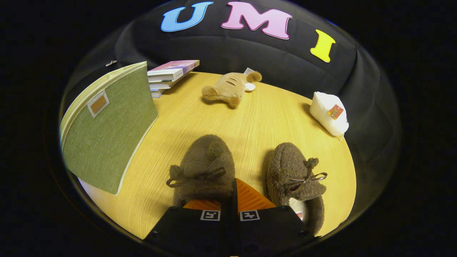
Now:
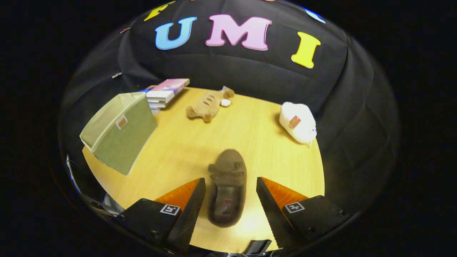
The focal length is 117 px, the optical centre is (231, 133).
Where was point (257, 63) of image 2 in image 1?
[278, 50]
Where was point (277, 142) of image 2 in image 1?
[315, 134]
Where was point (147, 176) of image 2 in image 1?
[149, 192]
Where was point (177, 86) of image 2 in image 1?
[187, 65]
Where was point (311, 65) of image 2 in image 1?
[328, 60]
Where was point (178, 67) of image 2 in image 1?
[185, 50]
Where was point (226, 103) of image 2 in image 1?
[251, 87]
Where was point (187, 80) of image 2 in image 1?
[197, 61]
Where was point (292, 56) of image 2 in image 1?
[311, 49]
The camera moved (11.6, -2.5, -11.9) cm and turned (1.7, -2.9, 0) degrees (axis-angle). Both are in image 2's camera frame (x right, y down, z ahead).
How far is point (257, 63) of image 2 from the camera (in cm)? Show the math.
Match in image 1: (278, 50)
Lens distortion: too large to triangulate
Depth ≈ 54.9 cm
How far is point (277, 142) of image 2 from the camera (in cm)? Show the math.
Match in image 1: (315, 134)
Lens distortion: too large to triangulate
Depth ≈ 41.2 cm
